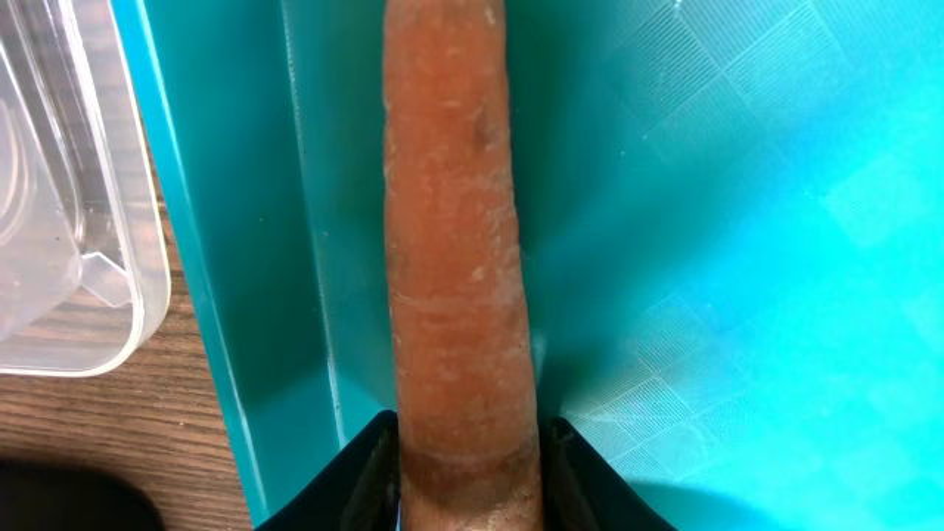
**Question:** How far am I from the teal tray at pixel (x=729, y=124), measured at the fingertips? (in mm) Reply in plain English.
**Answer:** Something like 71 mm.

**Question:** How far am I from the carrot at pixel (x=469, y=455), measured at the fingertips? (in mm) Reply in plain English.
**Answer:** Something like 20 mm.

